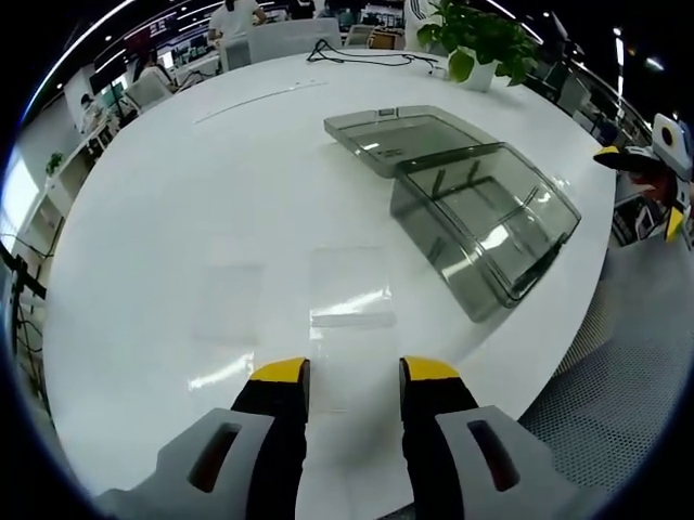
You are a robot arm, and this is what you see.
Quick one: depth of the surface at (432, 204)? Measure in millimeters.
Close to 124 mm.
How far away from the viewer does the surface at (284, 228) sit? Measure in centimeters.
17.0 cm, roughly.
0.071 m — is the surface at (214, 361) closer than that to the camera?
no
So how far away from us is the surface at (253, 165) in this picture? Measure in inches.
Approximately 8.4 in.
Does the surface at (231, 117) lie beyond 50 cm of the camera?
no
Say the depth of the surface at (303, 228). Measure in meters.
It's about 0.170 m away.
